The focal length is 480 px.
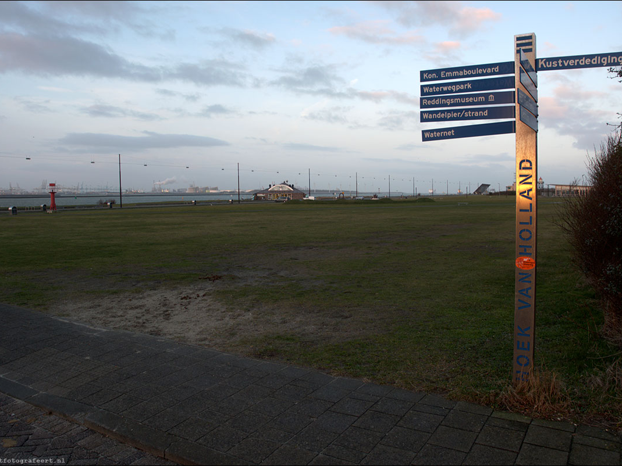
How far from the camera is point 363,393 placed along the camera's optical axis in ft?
13.9

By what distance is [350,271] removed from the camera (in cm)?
1106

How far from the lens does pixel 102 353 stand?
5659 mm

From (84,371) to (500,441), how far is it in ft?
13.6

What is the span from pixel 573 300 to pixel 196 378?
5.87 metres

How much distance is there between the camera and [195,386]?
4.55 metres

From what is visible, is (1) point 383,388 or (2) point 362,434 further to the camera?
(1) point 383,388

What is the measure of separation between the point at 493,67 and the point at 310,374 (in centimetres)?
333

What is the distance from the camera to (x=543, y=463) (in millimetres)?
3016

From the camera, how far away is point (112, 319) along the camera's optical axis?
731 cm

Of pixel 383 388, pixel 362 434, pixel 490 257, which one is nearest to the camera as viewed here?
pixel 362 434

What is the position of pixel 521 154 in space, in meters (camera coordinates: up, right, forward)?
(0.64, 1.72, 3.84)

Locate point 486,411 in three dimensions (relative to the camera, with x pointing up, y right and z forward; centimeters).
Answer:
(-143, 140, 377)

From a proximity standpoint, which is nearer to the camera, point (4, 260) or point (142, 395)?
point (142, 395)

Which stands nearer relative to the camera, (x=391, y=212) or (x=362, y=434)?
(x=362, y=434)

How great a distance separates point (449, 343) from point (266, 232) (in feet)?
54.4

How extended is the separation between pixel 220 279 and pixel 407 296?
13.9 ft

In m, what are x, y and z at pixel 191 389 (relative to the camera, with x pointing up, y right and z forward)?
(-1.47, -1.12, 4.48)

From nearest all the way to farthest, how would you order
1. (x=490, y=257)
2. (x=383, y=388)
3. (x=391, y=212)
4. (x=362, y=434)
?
(x=362, y=434) < (x=383, y=388) < (x=490, y=257) < (x=391, y=212)

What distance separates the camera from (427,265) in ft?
37.5

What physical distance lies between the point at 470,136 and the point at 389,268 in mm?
7200

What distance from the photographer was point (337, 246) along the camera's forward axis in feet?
53.1

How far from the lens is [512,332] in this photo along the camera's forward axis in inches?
230
